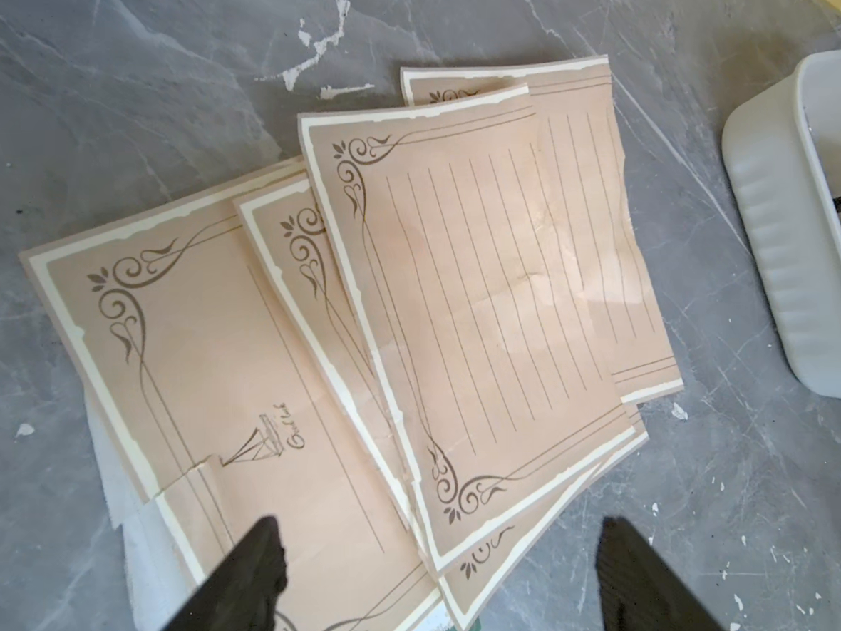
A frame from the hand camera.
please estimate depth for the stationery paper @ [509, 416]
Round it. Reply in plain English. About 9 inches from the camera.
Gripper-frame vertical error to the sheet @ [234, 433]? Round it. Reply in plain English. It's 2 inches down.
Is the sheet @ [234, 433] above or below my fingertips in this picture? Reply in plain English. In the picture, the sheet @ [234, 433] is above the fingertips.
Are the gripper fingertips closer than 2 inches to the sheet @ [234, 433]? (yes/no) No
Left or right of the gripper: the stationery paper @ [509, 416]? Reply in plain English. Right, as far as I can tell.
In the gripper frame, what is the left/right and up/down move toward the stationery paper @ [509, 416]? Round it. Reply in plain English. It's 1 inch right and 3 inches down.
